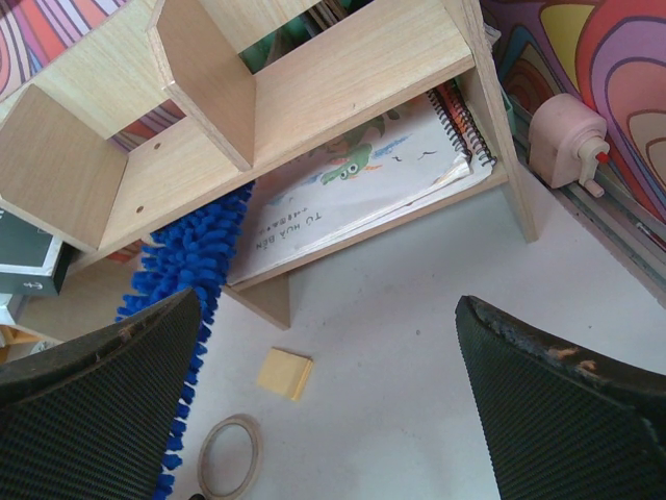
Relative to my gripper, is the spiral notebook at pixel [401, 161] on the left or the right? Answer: right
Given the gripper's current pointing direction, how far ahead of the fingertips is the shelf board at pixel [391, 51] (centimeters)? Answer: 24.4 cm
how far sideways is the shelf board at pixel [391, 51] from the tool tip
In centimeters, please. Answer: right: 4.6 cm
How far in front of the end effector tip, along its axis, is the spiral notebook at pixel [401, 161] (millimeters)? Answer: 250 mm
